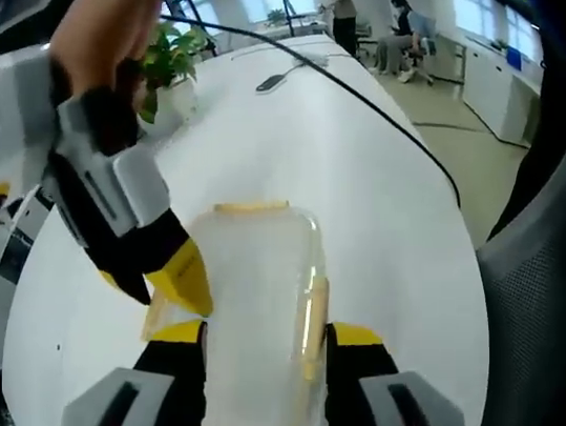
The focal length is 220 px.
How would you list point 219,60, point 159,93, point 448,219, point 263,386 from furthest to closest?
point 219,60, point 159,93, point 448,219, point 263,386

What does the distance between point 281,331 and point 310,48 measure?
1.081 meters

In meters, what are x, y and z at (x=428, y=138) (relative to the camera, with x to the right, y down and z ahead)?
(1.382, -0.706, 1.670)

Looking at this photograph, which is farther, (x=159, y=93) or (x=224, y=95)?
(x=224, y=95)

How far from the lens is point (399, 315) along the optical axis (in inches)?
6.30

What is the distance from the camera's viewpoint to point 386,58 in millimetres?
2433

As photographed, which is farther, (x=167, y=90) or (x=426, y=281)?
(x=167, y=90)

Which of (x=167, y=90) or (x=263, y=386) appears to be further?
(x=167, y=90)

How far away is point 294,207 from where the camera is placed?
0.837ft

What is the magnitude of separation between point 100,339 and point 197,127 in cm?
46.7

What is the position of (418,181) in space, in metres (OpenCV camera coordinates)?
(0.173, -0.041, 0.243)

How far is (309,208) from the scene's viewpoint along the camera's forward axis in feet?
0.823

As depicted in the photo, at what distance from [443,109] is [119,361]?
3115mm

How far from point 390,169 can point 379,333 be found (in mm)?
200

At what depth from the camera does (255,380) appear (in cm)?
14.9

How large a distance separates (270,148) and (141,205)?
28.3 centimetres

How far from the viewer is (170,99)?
1.400 ft

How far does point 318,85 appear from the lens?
0.476 metres

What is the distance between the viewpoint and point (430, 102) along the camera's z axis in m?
2.053

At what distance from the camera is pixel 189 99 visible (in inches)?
18.16

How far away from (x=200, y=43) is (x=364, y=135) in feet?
1.510

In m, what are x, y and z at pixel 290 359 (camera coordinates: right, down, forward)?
(0.008, 0.122, 0.157)

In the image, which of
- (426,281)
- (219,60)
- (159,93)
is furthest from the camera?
(219,60)
